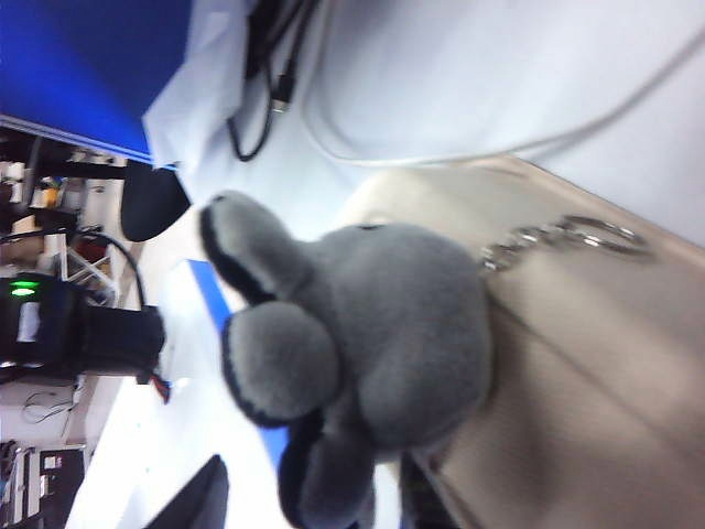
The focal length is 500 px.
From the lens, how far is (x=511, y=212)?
5.45 inches

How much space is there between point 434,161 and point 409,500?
0.16 meters

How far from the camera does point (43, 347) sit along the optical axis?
36.8 cm

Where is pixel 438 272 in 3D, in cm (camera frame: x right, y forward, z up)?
(1.6, 10.3, -0.2)

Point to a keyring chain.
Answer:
(573, 236)

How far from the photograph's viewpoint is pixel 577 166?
6.47 inches

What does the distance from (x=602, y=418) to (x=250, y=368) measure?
0.238 ft

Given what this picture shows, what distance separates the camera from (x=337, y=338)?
0.287 feet

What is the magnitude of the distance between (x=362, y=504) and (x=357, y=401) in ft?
0.07

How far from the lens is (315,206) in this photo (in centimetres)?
29.0

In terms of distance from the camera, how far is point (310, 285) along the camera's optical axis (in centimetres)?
9.2

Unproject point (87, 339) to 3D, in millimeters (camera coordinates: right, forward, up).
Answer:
(-217, 403, -62)

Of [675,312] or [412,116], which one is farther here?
[412,116]

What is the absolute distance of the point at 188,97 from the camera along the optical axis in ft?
1.19

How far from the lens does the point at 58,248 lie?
3.75 metres

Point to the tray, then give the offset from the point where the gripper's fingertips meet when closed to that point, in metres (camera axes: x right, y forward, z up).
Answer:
(595, 365), offset (0.058, 0.009, 0.016)

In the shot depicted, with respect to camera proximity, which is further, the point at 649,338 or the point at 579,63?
the point at 579,63

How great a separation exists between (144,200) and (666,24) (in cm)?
164.4

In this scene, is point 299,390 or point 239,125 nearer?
point 299,390
